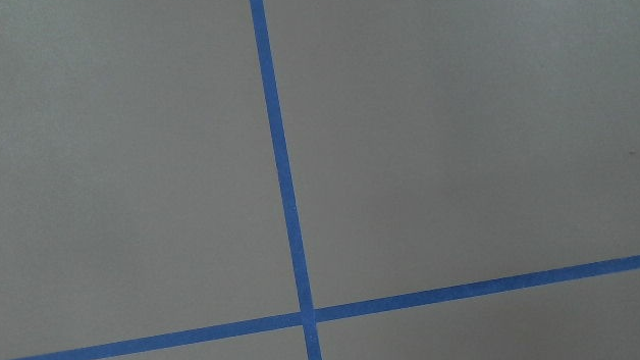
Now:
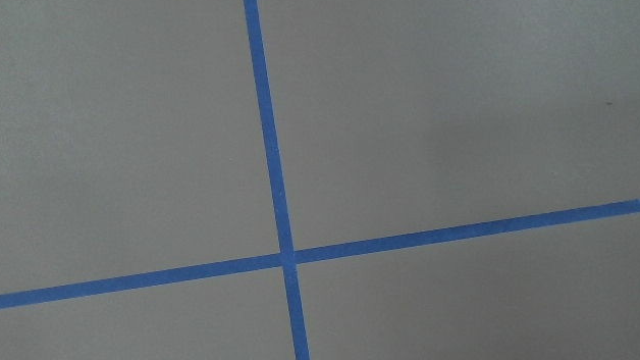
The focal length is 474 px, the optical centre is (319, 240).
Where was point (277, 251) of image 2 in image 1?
[297, 310]
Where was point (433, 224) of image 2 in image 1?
[453, 280]
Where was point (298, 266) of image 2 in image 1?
[318, 325]
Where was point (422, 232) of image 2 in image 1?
[442, 288]
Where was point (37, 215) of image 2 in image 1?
[61, 278]
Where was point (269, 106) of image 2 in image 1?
[286, 165]
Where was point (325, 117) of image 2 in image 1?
[342, 175]
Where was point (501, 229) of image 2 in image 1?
[523, 284]
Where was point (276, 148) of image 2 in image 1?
[294, 207]
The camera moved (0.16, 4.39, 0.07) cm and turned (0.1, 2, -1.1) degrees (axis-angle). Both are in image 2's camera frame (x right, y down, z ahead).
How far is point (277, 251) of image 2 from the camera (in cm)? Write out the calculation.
Same point in image 1: (297, 310)
Lens distortion: small
Without the rotation = (297, 310) rotated by (-0.1, -2, 1.1) degrees = (279, 310)
Parallax in y = 310 - 251 = 59 px
Pixels from centre = 310 - 240 = 70 px
Depth = (focal length · move down - pixels from centre · move ahead) / parallax = (474 · 4.39 - 70 · 0.07) / 59 = (2080.86 - 4.9) / 59 = 2075.96 / 59 = 35.2 cm
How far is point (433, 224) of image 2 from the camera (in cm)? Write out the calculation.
Same point in image 1: (453, 280)
Lens distortion: small
Without the rotation = (453, 280) rotated by (-0.1, -2, 1.1) degrees = (435, 283)
Parallax in y = 283 - 224 = 59 px
Pixels from centre = 283 - 240 = 43 px
Depth = (focal length · move down - pixels from centre · move ahead) / parallax = (474 · 4.39 - 43 · 0.07) / 59 = (2080.86 - 3.01) / 59 = 2077.85 / 59 = 35.2 cm
